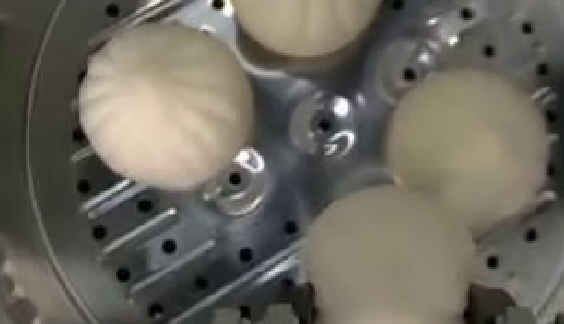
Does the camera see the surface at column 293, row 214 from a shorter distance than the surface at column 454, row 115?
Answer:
no
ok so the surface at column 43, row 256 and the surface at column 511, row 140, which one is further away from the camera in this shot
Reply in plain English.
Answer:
The surface at column 43, row 256, I'd say.
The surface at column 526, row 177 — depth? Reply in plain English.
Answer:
That's 25.1 cm.
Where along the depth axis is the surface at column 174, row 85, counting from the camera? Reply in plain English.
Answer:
About 25.5 cm.
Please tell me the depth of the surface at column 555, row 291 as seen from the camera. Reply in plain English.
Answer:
About 27.3 cm.
